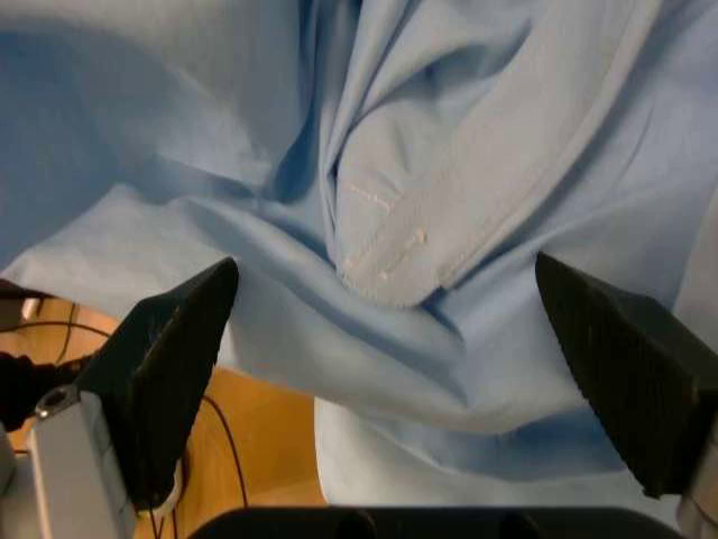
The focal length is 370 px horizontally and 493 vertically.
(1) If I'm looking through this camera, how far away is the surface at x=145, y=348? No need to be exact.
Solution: 8 centimetres
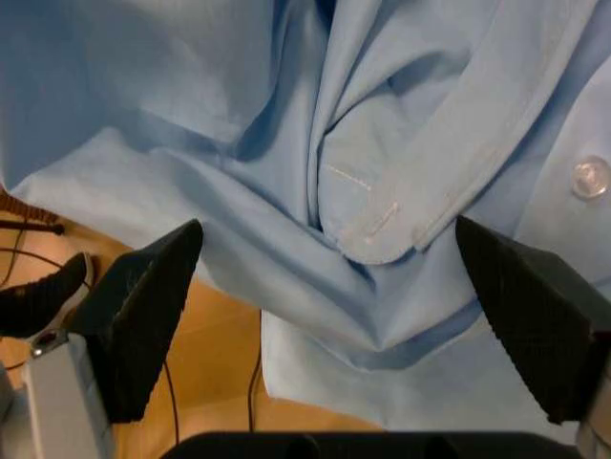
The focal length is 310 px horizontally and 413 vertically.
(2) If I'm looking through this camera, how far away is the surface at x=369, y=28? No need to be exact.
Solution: 14 centimetres
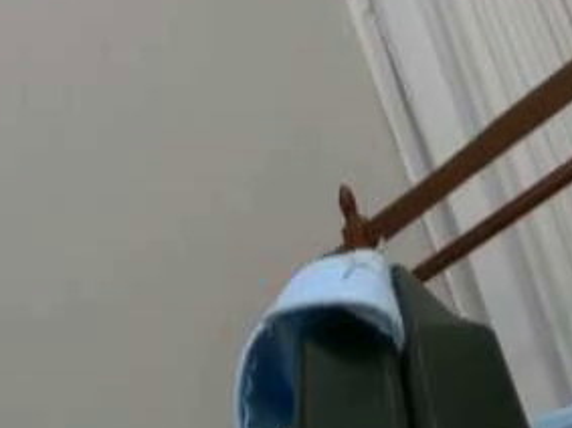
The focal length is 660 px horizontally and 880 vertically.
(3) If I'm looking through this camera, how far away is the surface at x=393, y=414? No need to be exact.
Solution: 10 centimetres
